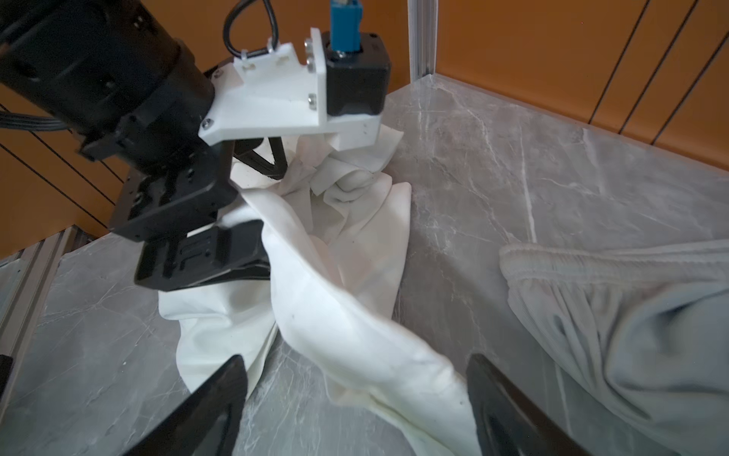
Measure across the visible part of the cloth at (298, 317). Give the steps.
Physical span ≈ 20.2 cm
Endpoints: (177, 349), (396, 293)
Span in pixels = √((396 - 177)² + (349 - 293)²) = 226 px
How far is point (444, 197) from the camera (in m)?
0.31
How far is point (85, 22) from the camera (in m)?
0.09
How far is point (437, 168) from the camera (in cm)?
34.2
